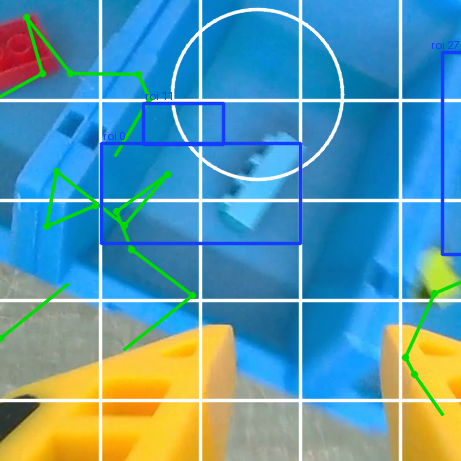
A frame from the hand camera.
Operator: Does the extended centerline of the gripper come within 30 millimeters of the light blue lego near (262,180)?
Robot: no
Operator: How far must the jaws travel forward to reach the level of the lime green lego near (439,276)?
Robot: 182 millimeters
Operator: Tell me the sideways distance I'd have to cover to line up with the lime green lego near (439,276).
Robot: right by 84 millimeters
